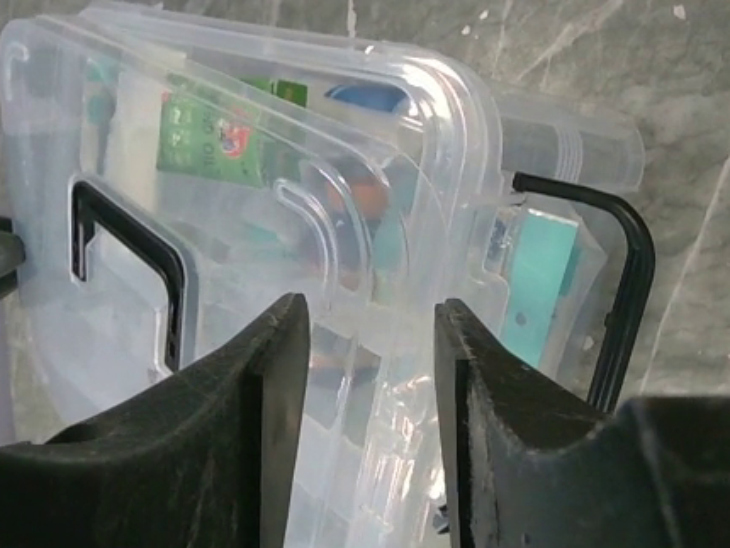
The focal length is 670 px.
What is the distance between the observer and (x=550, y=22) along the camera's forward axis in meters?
0.263

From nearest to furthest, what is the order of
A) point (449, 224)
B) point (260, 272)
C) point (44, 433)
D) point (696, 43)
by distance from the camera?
point (449, 224), point (260, 272), point (696, 43), point (44, 433)

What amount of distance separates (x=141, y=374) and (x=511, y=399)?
0.621ft

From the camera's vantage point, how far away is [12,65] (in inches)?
10.87

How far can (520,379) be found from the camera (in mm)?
95

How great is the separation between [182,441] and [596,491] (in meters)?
0.044

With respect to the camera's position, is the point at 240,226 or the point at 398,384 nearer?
the point at 398,384

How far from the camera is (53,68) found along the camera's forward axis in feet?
0.876

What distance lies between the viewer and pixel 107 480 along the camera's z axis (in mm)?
52

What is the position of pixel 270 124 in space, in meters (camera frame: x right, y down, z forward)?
(-0.027, -0.044, 0.194)

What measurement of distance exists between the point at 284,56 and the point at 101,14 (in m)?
0.114

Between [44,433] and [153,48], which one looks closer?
[153,48]

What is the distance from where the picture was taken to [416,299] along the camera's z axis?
0.164m

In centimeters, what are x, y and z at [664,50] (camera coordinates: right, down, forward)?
(11.0, -8.2, 23.5)

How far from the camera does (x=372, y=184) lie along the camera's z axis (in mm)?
170

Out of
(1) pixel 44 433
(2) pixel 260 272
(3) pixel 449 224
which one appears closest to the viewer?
(3) pixel 449 224

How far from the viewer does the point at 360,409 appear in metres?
0.182

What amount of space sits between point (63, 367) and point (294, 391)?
0.192m

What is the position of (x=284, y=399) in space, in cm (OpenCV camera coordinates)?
(-1.5, 2.3, 12.7)

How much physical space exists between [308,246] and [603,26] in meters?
0.153

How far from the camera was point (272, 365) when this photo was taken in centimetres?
11.3

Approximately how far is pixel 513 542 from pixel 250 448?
0.047 m

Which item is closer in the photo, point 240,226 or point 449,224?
point 449,224
